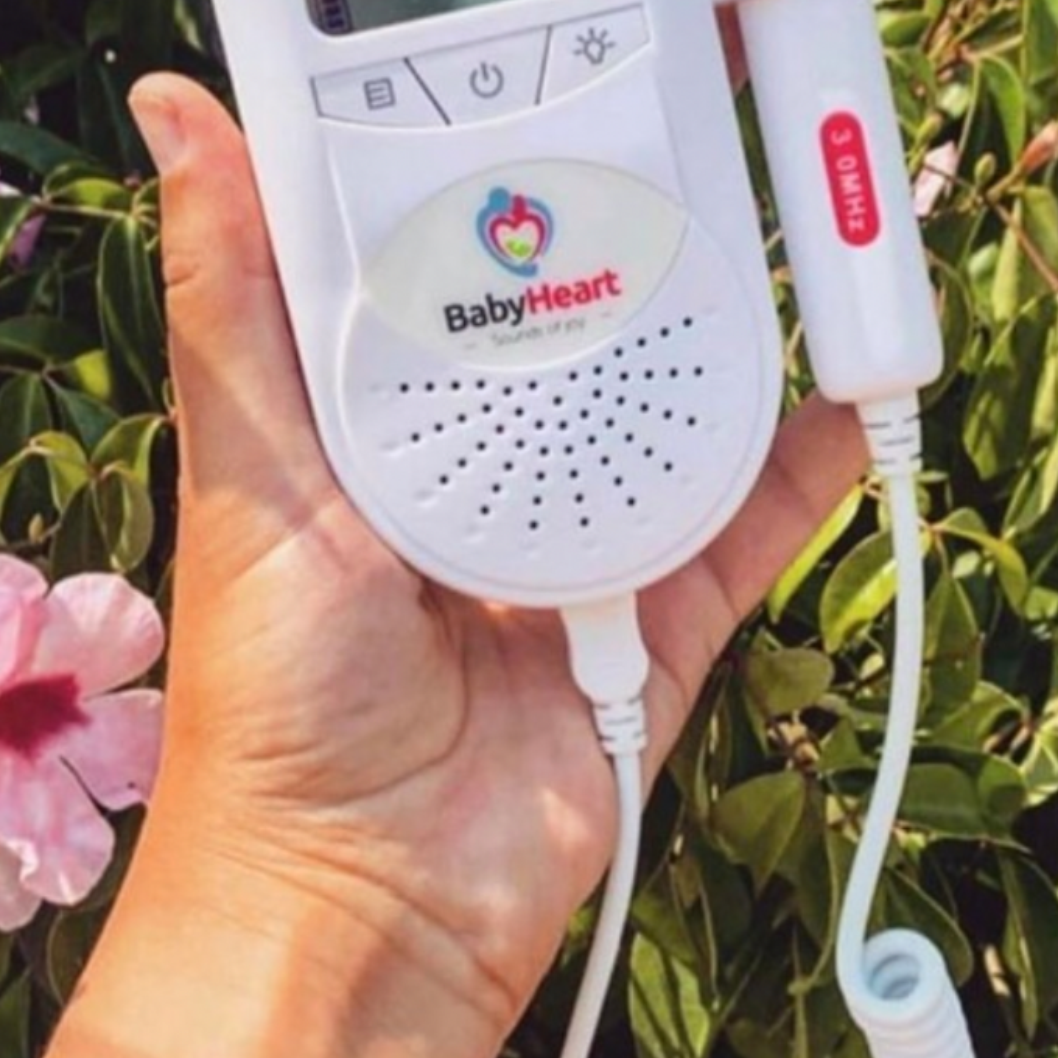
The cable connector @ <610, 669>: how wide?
I'd estimate 1.2 cm.
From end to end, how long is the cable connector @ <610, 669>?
My estimate is 2.3 cm.
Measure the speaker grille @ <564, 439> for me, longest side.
It comes to about 5.9 cm.
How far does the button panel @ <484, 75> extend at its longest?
Somewhere around 4.9 cm.
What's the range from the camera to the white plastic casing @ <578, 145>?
The depth is 55.8 cm.
